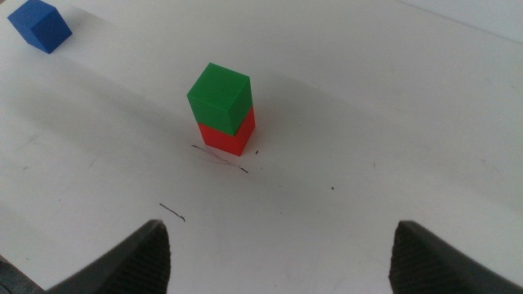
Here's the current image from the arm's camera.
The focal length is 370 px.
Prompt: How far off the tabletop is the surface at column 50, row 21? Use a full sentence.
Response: Measured up from the tabletop, the surface at column 50, row 21 is at 1.8 in.

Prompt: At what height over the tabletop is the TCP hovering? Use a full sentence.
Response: The tool tip's height over the tabletop is 11.1 in.

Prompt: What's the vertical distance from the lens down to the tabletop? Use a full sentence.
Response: The camera is 15.7 in above the tabletop.

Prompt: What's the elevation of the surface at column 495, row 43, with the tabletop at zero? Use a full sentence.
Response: Relative to the tabletop, the height of the surface at column 495, row 43 is 0.0 in.

